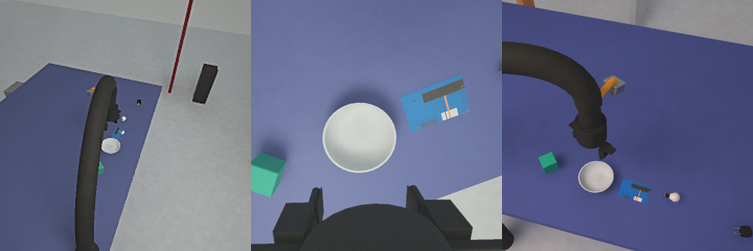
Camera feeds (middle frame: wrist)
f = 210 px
how much to nudge the hand left or right for the block
Reply in plain English.
Just about 12.6 cm left.

how far till the fingertips are even with the block
Reply in plain English.
About 12.5 cm, forward only.

fingertips—the bowl distance? Reply in plain English.
I estimate 16.0 cm.

